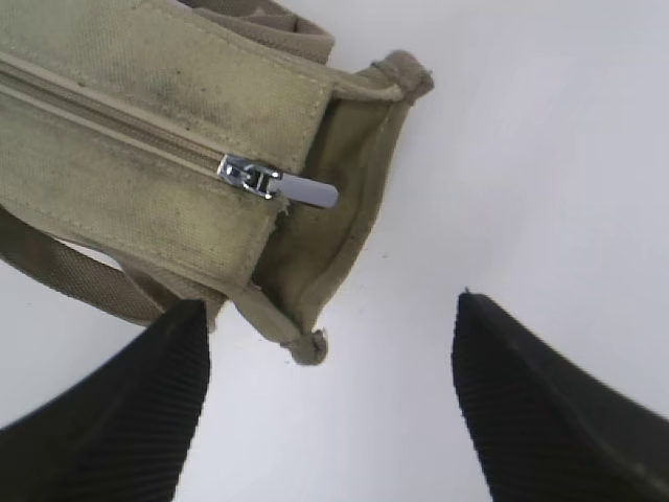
**Question:** The slider is how far from the camera (millimeters)? Reply in plain English.
**Answer:** The camera's distance to the slider comes out to 180 mm.

**Question:** Say whether the surface at x=383, y=368 is located less than 200 mm from the camera that shot this.
**Answer:** No

**Question:** Distance of the surface at x=494, y=257 from the lens (millimeters)? Reply in plain English.
**Answer:** The surface at x=494, y=257 lies at roughly 344 mm from the camera.

